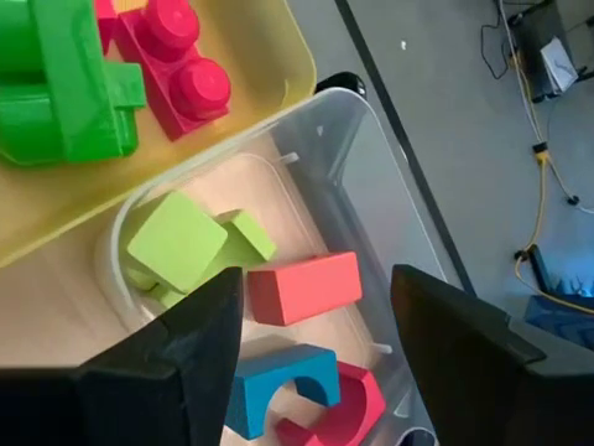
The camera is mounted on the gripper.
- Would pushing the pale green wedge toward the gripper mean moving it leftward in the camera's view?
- No
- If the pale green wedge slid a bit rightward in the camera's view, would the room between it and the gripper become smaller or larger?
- Smaller
